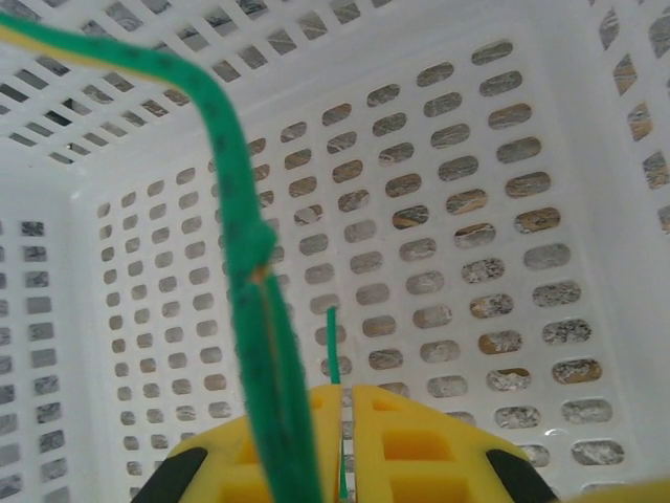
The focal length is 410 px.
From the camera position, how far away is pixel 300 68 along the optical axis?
13.8 cm

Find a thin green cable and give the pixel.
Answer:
(333, 355)

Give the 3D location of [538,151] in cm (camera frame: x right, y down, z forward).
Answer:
(5.3, -2.7, 10.9)

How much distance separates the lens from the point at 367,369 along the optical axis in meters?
0.126

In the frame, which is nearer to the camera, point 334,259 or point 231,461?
point 231,461

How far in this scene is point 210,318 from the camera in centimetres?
15.2

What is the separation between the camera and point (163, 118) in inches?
6.35

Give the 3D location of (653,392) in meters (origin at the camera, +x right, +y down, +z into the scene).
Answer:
(0.074, 0.033, 0.096)

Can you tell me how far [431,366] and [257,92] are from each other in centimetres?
10.9

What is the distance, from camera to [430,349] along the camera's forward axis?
0.118 m

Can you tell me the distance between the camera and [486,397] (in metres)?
0.112

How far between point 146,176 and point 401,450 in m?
0.151

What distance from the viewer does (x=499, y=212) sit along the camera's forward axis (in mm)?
113

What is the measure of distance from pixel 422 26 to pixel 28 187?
0.563 feet

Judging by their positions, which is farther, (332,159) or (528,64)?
(332,159)

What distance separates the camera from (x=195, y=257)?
0.155 meters

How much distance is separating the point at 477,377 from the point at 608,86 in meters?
0.083

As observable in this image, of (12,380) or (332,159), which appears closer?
(332,159)
